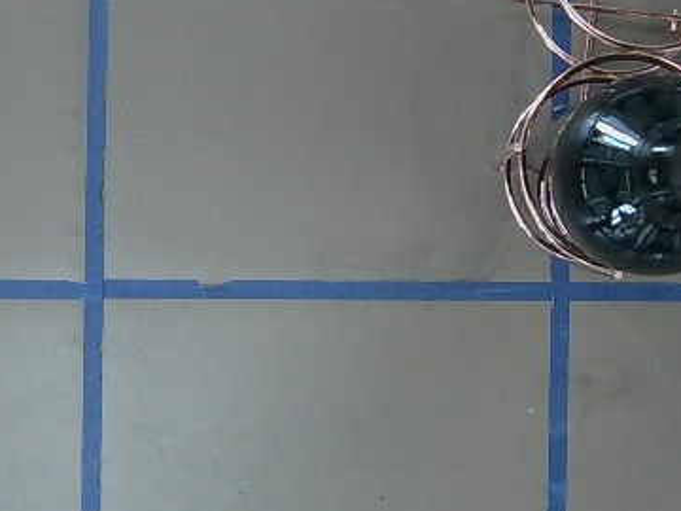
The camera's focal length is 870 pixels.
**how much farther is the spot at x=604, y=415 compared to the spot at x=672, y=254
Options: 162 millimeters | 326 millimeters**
162 millimeters

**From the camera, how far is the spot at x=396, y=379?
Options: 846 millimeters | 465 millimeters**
465 millimeters

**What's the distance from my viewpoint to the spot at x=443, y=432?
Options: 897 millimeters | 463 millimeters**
463 millimeters

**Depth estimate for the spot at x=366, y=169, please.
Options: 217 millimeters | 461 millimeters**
461 millimeters

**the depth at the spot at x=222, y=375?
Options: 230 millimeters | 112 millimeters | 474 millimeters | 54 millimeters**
474 millimeters

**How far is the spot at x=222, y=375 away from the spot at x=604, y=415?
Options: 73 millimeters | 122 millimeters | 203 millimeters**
203 millimeters

